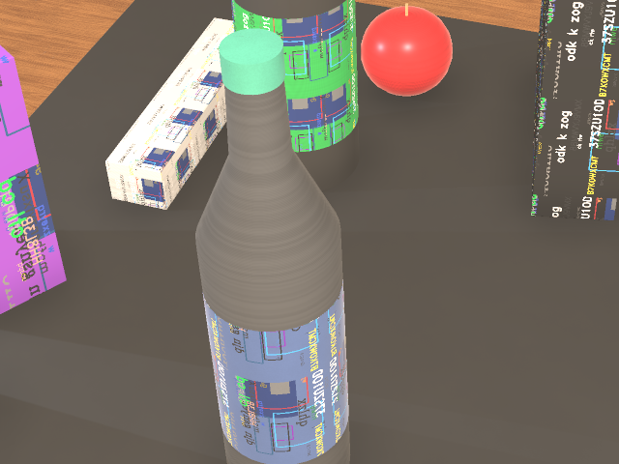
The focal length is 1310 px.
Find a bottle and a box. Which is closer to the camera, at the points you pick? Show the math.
Bottle: at (272, 277), depth ≈ 65.6 cm
Box: at (173, 127), depth ≈ 100.5 cm
Compare the depths: 65.6 < 100.5
Answer: bottle
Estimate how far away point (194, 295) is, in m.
0.919
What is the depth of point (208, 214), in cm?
66.8
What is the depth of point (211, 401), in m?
0.845
